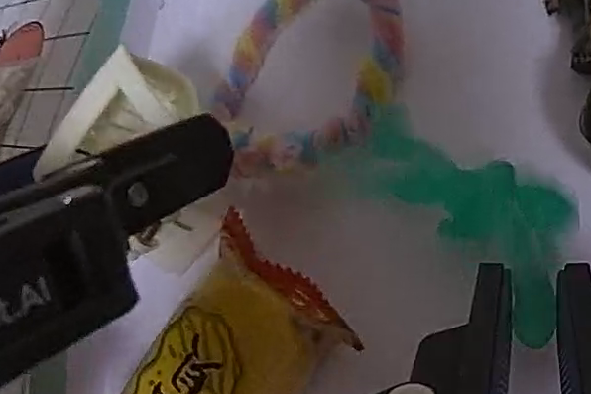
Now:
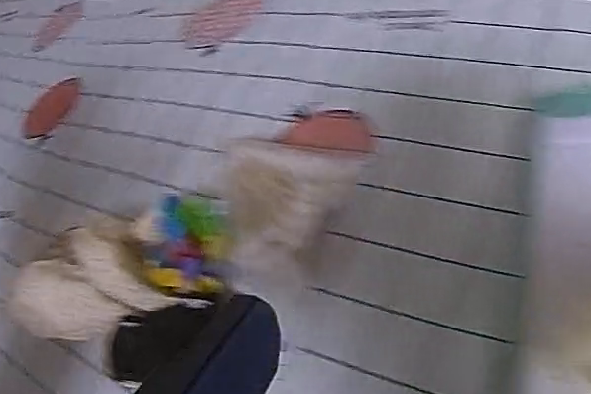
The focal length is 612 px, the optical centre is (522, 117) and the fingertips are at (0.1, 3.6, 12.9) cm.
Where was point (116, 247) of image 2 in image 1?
out of view
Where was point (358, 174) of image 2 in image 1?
[18, 80]
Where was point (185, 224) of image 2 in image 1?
out of view
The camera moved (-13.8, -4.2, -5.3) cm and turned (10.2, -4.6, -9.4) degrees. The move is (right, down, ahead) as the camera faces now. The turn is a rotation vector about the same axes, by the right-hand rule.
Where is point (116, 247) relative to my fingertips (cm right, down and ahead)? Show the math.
Same point in image 1: out of view, so can't triangulate
Depth by eye: about 23.8 cm
Right of the camera: about -19.2 cm
Down from the camera: about 6.1 cm
From the fingertips = (right, down, depth) - fingertips = (-19.2, 6.1, 23.8) - (0.1, 3.6, 12.9) = (-19.3, 2.5, 10.9) cm
Is that point where the fingertips would close? no
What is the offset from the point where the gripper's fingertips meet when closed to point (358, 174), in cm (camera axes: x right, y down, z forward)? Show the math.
Same point in image 1: (18, 80)
Lens distortion: too large to triangulate
Depth by eye: about 29.9 cm
Right of the camera: about -8.3 cm
Down from the camera: about 2.8 cm
From the fingertips = (right, down, depth) - fingertips = (-8.3, 2.8, 29.9) - (0.1, 3.6, 12.9) = (-8.4, -0.8, 17.0) cm
Is that point where the fingertips would close? no
